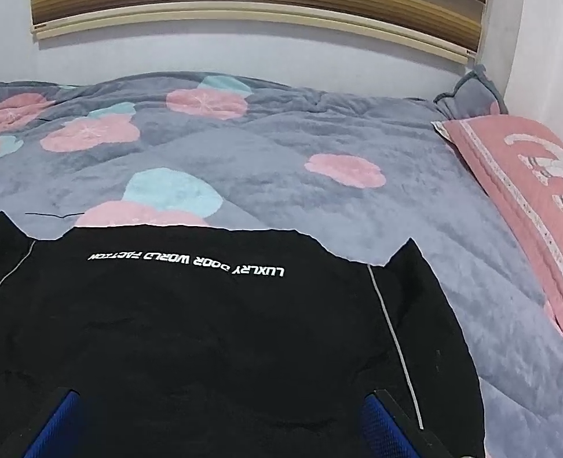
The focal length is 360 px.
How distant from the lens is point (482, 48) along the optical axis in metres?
0.883

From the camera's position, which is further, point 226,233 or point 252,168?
point 252,168

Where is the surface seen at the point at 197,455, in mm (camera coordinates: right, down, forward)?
(-46, 131, 173)

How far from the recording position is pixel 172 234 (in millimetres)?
298

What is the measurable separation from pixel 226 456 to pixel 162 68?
3.366 ft

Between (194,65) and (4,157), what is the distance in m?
0.580

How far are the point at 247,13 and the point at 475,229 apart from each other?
765mm

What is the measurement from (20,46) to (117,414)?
1168 millimetres

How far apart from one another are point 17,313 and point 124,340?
11.0cm

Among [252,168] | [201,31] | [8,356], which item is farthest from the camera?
[201,31]

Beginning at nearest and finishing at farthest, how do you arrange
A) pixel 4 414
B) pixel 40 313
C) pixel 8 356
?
pixel 4 414 < pixel 8 356 < pixel 40 313

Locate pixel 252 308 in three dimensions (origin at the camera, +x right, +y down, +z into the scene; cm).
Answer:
(-2.1, 5.7, 25.5)

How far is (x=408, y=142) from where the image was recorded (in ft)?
2.669

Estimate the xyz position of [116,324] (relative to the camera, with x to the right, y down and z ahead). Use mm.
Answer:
(-115, 65, 225)

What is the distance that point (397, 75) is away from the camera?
98.6 cm

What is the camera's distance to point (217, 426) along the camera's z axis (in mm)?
190

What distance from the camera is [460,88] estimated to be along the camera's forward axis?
930 millimetres

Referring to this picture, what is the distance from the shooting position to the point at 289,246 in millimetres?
304

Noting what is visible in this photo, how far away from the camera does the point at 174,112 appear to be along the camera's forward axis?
79.7 cm

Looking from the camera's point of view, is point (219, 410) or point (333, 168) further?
point (333, 168)

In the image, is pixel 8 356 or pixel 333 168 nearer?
pixel 8 356

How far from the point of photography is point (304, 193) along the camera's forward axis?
56.7cm

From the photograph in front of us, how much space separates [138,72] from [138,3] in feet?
0.729
